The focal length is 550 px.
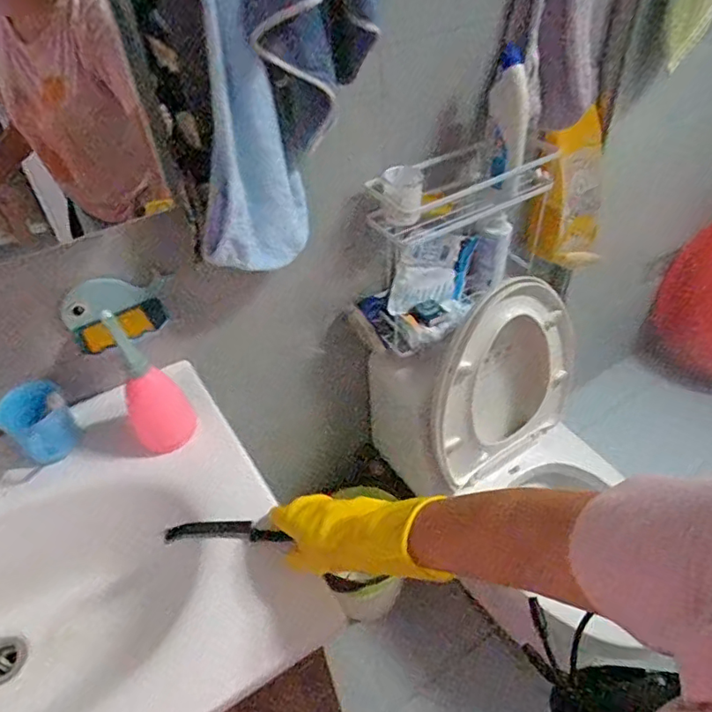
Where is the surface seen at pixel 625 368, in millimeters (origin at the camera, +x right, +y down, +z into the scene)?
(912, 43, 1864)

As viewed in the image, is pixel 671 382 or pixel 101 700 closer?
pixel 101 700

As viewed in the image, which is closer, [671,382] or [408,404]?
[408,404]

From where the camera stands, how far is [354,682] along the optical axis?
1251 mm

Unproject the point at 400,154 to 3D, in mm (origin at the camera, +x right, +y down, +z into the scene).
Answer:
(79, -357, 975)

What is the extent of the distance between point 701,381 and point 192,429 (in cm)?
179.0

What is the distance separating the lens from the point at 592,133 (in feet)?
3.716

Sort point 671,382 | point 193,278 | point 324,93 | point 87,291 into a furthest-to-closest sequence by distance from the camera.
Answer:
point 671,382
point 193,278
point 87,291
point 324,93

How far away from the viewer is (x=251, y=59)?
641 millimetres

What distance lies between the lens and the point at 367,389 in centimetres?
119.1

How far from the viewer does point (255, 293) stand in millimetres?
1062

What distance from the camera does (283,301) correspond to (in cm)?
106.4

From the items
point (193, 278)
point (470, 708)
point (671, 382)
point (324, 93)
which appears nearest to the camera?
point (324, 93)

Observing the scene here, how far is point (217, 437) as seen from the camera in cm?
77.6

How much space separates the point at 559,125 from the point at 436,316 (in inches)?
19.49

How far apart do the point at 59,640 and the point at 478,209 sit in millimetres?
933

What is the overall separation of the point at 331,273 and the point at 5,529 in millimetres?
631

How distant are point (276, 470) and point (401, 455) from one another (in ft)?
1.018

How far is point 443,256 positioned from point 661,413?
1264 millimetres

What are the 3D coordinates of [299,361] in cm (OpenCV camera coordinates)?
(-12.1, 1.2, 116.9)

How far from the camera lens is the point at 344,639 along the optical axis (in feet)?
4.263

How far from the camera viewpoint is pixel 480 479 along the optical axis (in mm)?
1195
